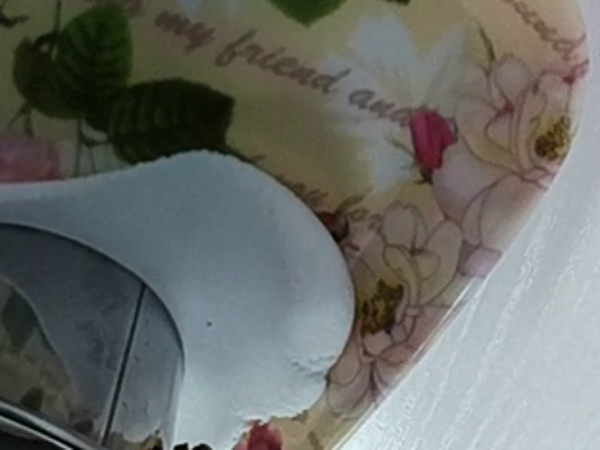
Q: What distance is the spot at (112, 343) from the camera at?
A) 0.02 metres B) 0.04 metres C) 0.01 metres D) 0.09 metres
A: D
Q: distance camera the spot at (49, 425)
A) 0.07 metres B) 0.12 metres C) 0.20 metres
A: A
Q: Distance of the spot at (112, 343) relative to the spot at (49, 425)? No need to be exact.
A: 0.02 metres.
Q: Compute the norm of the vector from the spot at (149, 420) to the spot at (245, 162).
A) 0.07 metres B) 0.11 metres C) 0.04 metres D) 0.02 metres
A: C
Q: What's the distance to the spot at (149, 420) from the camera position?
A) 0.09 metres B) 0.14 metres
A: A
